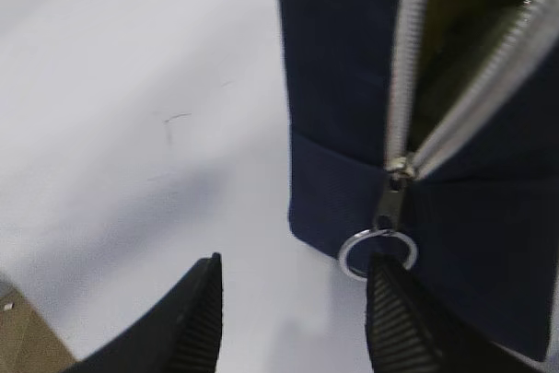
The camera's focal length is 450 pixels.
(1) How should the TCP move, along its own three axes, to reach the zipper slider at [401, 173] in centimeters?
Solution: 3.8 cm right; 1.5 cm up; 4.2 cm forward
